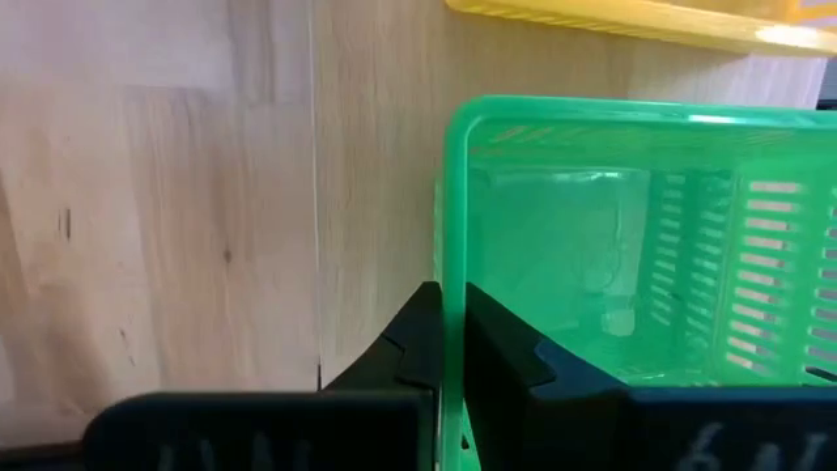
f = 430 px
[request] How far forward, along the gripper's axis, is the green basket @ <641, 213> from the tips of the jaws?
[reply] Approximately 4.2 in.
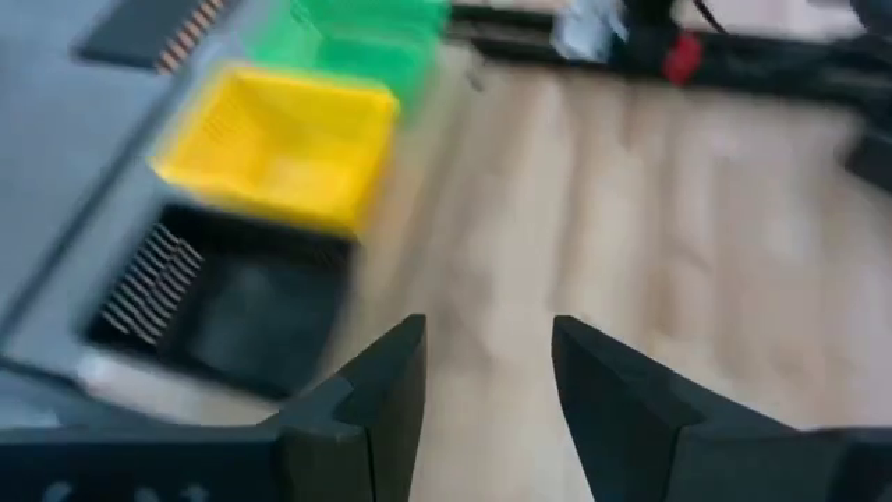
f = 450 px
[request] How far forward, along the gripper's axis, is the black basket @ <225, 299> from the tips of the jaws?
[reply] Approximately 8.8 in.
